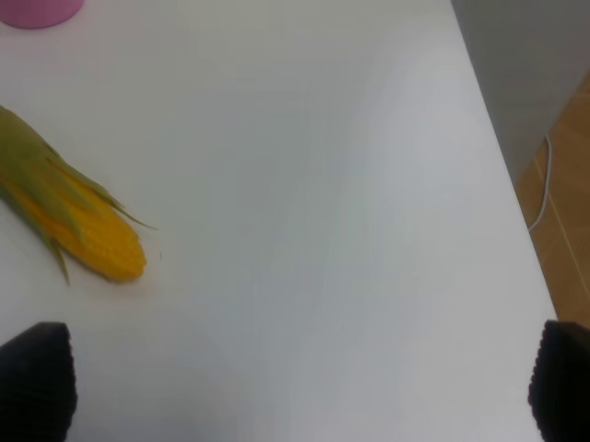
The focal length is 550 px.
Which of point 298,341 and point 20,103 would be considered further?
point 20,103

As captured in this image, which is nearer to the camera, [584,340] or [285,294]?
[584,340]

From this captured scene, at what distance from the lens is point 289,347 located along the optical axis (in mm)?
367

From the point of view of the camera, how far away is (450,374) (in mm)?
361

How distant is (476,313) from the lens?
38.5 cm

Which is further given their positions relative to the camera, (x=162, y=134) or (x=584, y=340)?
(x=162, y=134)

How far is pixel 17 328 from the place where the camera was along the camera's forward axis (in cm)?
37.0

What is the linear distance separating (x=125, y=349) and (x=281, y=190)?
163mm

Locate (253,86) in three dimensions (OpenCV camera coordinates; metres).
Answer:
(-0.034, -0.122, 0.489)

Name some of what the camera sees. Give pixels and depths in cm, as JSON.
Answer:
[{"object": "corn cob", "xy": [70, 222], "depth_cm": 38.1}]

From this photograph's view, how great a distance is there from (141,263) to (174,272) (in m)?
0.025

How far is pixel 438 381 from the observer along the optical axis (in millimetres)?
358

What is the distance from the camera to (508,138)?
1059mm

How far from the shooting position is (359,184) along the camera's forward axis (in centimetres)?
43.9

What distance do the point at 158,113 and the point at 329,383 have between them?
0.865 ft

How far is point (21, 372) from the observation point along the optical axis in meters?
0.097

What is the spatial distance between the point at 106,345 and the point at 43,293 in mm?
61

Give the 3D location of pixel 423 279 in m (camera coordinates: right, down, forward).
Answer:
(0.093, 0.039, 0.397)
